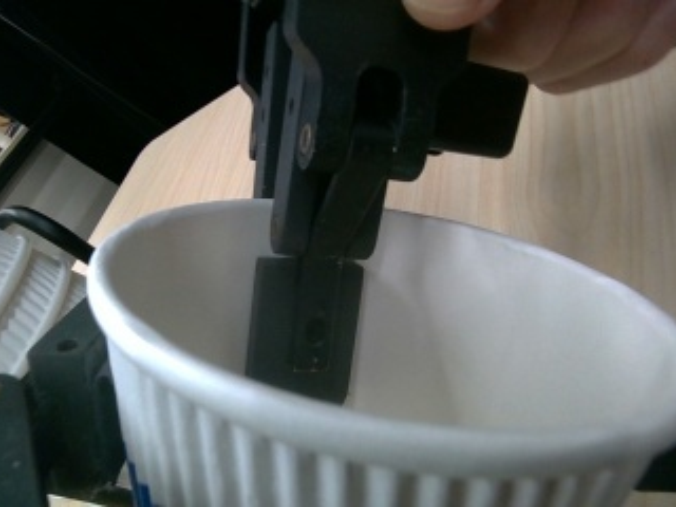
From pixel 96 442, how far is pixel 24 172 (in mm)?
1885

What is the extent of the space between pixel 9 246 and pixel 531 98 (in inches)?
8.84

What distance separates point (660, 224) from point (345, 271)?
0.123 meters

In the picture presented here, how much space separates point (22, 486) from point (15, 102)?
1495mm

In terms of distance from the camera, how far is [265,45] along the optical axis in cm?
11.9

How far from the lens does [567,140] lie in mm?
195

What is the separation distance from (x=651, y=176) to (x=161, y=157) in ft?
1.641

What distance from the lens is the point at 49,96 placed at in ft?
4.125

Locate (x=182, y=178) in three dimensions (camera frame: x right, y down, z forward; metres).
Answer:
(-0.157, -0.076, 0.452)

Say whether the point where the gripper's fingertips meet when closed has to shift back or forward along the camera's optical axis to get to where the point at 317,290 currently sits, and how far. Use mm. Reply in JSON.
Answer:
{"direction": "back", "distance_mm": 30}

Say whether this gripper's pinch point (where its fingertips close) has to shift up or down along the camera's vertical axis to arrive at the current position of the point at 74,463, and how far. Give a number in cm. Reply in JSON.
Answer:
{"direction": "down", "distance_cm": 2.3}

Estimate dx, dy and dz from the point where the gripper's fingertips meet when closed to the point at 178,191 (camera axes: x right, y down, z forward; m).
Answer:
(-0.157, -0.069, 0.325)

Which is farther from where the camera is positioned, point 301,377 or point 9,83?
point 9,83

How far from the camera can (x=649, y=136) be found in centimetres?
17.4

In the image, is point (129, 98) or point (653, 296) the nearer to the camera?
point (653, 296)

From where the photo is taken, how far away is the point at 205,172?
421 mm

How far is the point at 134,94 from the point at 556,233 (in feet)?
4.800

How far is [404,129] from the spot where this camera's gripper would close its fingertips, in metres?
0.048

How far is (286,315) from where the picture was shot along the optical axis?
85 millimetres

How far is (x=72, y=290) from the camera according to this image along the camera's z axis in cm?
15.2

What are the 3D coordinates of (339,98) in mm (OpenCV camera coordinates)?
(0, -26, 76)

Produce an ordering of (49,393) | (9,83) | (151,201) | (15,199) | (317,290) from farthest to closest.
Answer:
(15,199) → (9,83) → (151,201) → (317,290) → (49,393)

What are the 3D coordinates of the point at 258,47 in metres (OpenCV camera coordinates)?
(-0.022, -0.056, 0.123)

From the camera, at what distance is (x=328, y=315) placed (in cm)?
8.6

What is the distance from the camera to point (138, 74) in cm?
135.4

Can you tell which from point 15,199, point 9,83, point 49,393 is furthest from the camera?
point 15,199
